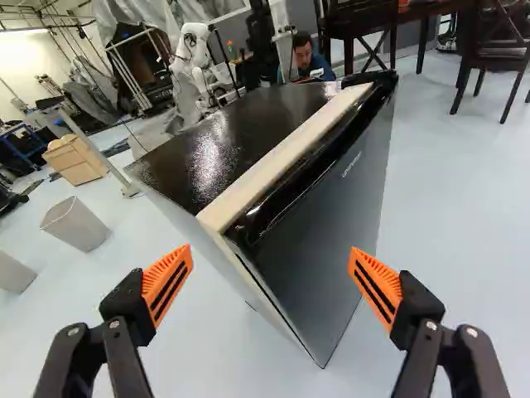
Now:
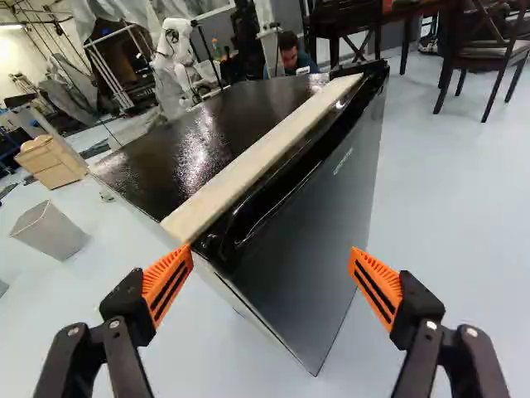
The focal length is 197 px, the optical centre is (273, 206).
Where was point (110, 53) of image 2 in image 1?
[130, 56]
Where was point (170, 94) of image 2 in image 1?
[187, 96]
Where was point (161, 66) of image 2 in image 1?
[180, 69]
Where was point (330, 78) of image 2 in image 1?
[342, 86]
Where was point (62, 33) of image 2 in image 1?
[85, 36]
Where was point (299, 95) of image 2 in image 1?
[312, 103]
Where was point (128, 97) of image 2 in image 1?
[147, 98]
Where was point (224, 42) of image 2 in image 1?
[240, 44]
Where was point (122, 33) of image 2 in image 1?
[141, 36]
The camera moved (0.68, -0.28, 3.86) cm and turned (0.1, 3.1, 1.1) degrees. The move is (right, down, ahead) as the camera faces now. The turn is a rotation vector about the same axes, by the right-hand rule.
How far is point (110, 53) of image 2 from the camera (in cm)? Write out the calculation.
Match in image 1: (130, 56)
Lens distortion: too large to triangulate
Depth by eye ≈ 383.2 cm
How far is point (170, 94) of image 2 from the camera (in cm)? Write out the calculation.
Match in image 1: (187, 96)
Lens distortion: small
Corrected for the turn = (187, 96) rotated by (-0.1, -3.1, -1.1) degrees = (172, 95)
Shift in x = 172 - 170 = 2 px, too small to triangulate
Depth by eye ≈ 261.1 cm
